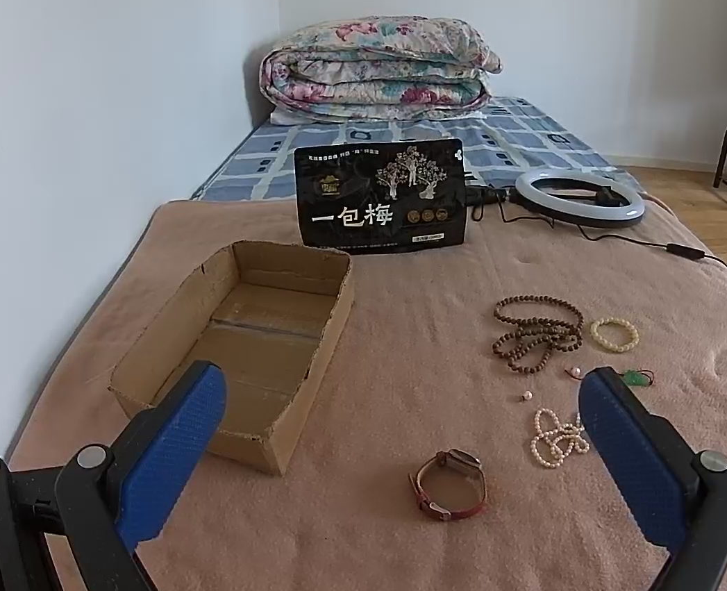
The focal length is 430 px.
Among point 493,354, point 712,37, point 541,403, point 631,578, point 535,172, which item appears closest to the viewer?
point 631,578

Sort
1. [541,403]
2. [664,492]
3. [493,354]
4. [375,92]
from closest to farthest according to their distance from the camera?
1. [664,492]
2. [541,403]
3. [493,354]
4. [375,92]

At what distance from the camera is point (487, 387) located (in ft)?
1.302

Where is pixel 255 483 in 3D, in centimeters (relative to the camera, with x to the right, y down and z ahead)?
(-9.2, 15.9, 32.6)

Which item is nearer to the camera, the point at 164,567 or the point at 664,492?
the point at 664,492

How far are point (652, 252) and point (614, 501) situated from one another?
0.451m

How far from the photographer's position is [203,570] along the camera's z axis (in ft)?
0.858

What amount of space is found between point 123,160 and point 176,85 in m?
0.251

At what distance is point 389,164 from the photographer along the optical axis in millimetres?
564

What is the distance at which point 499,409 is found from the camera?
37.5 centimetres

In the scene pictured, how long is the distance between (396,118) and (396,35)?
0.866ft

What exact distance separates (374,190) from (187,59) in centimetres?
55.4

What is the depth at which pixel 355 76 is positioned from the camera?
1.172 meters

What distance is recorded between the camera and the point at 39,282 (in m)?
0.413

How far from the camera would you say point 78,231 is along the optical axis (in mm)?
490

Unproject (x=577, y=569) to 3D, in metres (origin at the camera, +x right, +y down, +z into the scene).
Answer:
(0.150, 0.211, 0.241)

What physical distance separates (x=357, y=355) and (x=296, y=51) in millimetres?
1022

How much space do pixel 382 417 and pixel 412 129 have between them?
0.989m

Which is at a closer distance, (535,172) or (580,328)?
(580,328)

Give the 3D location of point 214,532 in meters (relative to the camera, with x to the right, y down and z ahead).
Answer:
(-0.121, 0.191, 0.289)

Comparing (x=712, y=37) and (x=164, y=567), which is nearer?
(x=164, y=567)

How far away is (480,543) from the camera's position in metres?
0.275

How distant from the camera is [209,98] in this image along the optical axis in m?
0.904
